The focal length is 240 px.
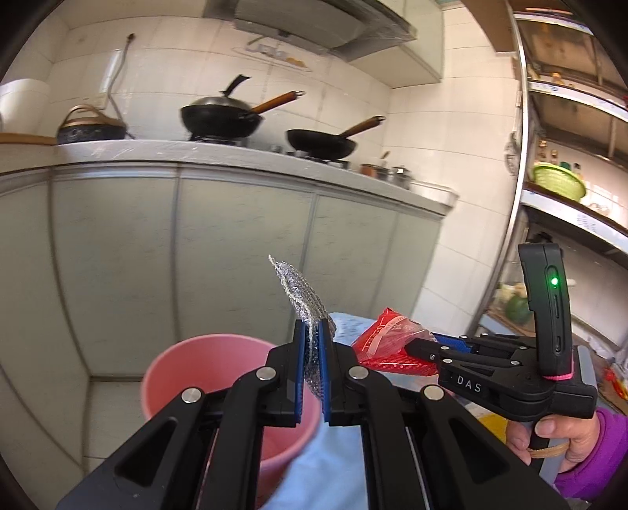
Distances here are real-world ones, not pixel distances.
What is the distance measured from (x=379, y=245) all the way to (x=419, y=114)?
0.941m

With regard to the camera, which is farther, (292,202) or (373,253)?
(373,253)

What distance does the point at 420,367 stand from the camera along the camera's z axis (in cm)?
18.2

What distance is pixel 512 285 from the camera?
53.7 cm

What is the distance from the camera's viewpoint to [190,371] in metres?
0.315

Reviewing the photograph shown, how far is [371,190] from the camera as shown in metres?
0.789

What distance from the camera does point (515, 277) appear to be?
1.715ft

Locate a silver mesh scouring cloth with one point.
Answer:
(300, 294)

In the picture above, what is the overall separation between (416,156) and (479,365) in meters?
1.385

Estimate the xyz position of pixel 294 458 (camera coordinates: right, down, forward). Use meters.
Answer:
(-0.019, 0.196, 0.190)

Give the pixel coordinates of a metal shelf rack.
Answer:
(522, 156)

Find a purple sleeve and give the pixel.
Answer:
[605, 452]

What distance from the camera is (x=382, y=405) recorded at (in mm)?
61

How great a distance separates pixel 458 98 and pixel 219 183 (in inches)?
51.19

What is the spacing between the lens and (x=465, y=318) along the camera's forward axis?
39.37 inches

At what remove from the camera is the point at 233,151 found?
1.724ft

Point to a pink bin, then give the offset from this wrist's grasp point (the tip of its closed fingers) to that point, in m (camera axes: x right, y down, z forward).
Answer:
(188, 365), offset (-0.187, 0.115, 0.181)

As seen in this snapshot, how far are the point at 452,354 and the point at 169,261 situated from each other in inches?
25.05

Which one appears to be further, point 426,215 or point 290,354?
point 426,215

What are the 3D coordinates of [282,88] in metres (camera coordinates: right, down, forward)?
(-0.152, -0.916, 0.994)

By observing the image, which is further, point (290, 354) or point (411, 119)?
point (411, 119)
